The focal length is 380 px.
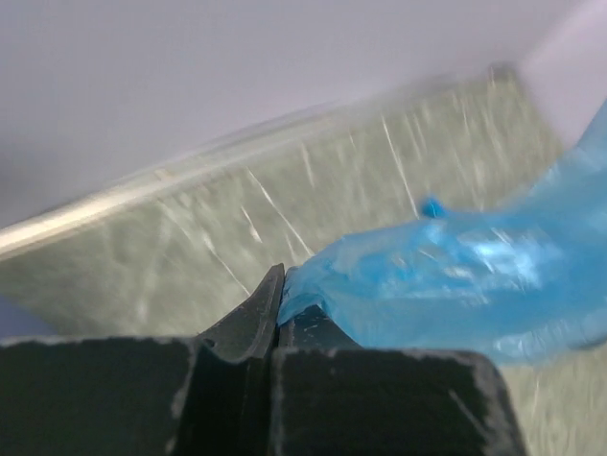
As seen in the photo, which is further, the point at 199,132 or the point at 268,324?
the point at 199,132

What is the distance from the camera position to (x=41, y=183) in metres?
0.397

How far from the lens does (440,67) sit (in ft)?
2.063

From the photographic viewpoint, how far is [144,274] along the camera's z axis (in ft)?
1.420

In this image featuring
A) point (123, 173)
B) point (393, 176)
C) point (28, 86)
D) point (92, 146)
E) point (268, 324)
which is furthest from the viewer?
point (393, 176)

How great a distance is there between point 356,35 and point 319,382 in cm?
48.4

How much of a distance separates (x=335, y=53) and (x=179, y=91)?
198mm

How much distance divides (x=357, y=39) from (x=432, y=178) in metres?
0.244

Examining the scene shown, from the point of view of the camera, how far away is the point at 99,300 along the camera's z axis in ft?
1.349

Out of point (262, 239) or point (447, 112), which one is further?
point (447, 112)

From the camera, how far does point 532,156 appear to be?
2.182ft

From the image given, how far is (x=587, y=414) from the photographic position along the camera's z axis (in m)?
0.510

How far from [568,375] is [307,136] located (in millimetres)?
505

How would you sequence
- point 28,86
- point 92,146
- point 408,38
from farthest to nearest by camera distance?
point 408,38
point 92,146
point 28,86

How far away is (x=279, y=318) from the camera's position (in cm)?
9.2

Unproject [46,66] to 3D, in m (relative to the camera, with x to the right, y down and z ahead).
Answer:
(-0.195, -0.122, 0.281)

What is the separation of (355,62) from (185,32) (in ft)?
0.843

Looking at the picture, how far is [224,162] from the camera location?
51.2 cm

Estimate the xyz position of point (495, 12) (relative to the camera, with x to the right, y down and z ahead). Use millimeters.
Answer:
(276, -310, 537)

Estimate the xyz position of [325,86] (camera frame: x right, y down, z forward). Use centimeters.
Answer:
(3.1, -19.8, 52.7)

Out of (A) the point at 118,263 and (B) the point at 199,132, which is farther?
(B) the point at 199,132

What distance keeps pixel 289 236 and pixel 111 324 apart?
23.1cm

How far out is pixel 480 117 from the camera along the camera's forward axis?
2.188ft
